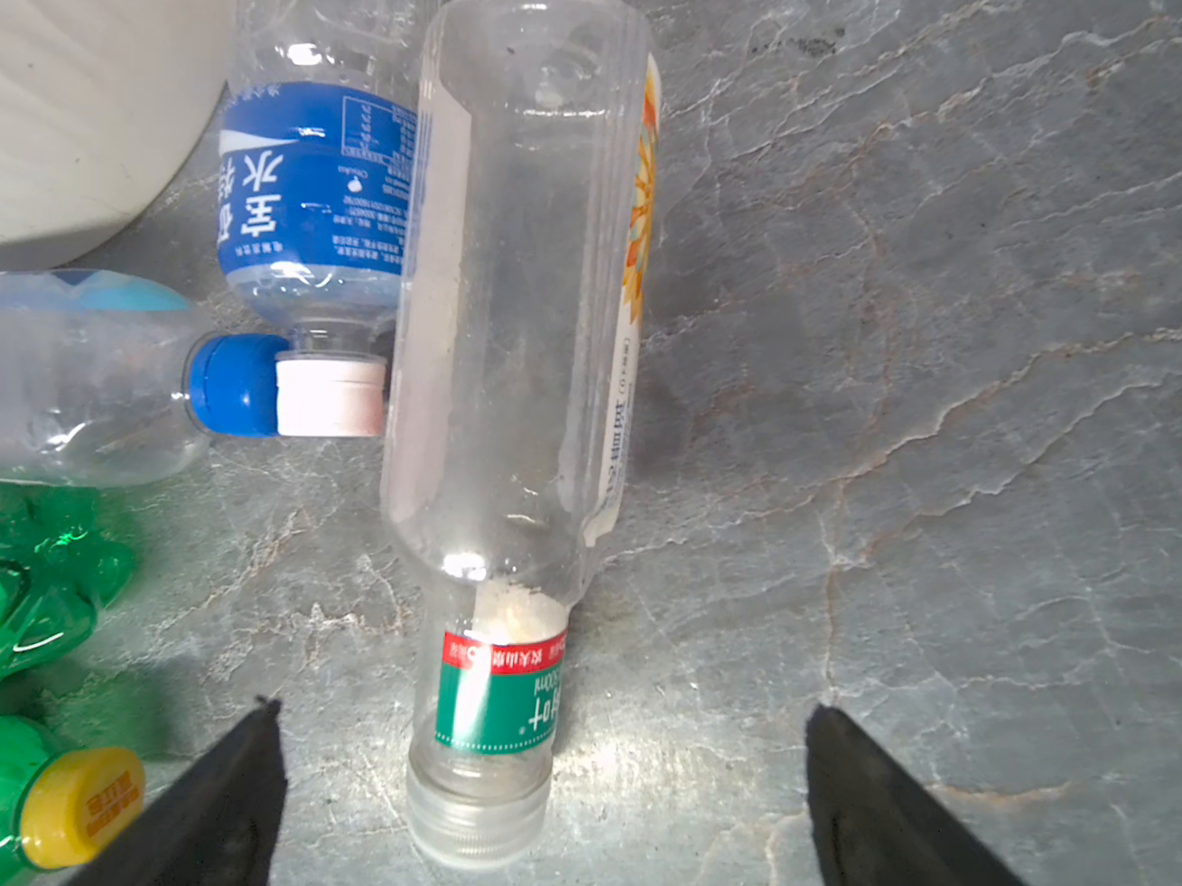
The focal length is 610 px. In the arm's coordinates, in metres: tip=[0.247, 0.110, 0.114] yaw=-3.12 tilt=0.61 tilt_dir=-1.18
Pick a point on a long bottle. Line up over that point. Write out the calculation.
Long bottle: pixel (512, 297)
Where the gripper would land: (615, 597)
Error right in the image ≈ -0.015 m
Error up in the image ≈ 0.077 m
Image right, in the arm's axes = (cos(yaw), sin(yaw)) = (cos(-3.12), sin(-3.12)) = (-1.000, -0.022)
Image up, in the arm's axes = (-sin(yaw), cos(yaw)) = (0.022, -1.000)
Move = error right × image right + error up × image up = -0.015 × (-1.000, -0.022) + 0.077 × (0.022, -1.000) = (0.017, -0.077) m
New position = tip + move = (0.247, 0.110) + (0.017, -0.077) = (0.264, 0.033) m
Distance to move = √(0.017² + (-0.077)²) = 0.079 m
Lined up before the move (within 0.02 m)? 0.079 ≥ 0.02, so no
